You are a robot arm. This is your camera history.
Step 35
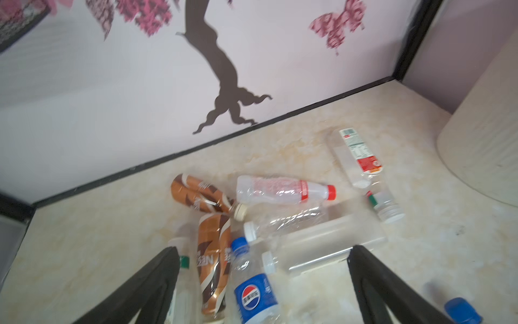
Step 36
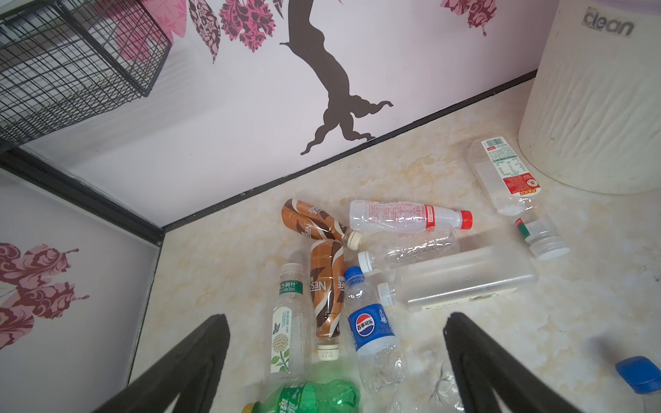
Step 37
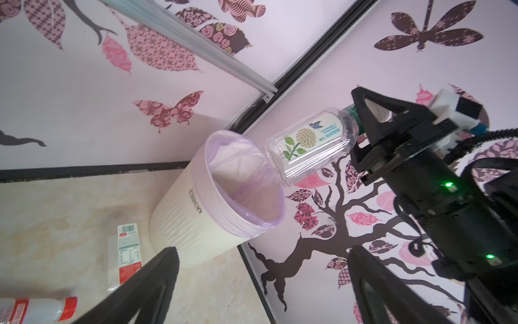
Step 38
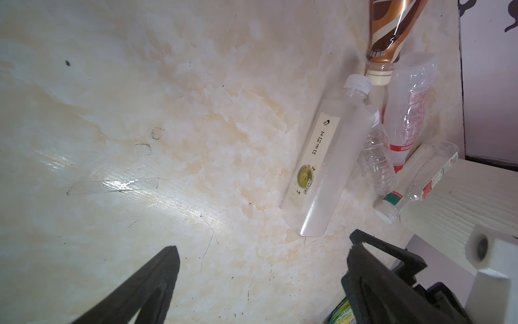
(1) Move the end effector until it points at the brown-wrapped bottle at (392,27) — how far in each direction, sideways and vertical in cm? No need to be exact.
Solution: right 16 cm, up 12 cm
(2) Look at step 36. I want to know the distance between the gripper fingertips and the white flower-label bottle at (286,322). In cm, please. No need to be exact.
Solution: about 29 cm
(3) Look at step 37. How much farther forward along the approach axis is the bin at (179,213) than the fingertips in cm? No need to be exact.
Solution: about 24 cm
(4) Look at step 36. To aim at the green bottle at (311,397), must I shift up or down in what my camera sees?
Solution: down
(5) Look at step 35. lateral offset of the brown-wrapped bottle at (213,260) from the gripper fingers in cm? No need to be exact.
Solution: left 8 cm
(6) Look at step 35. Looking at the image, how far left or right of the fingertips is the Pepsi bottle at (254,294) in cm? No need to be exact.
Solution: left 1 cm
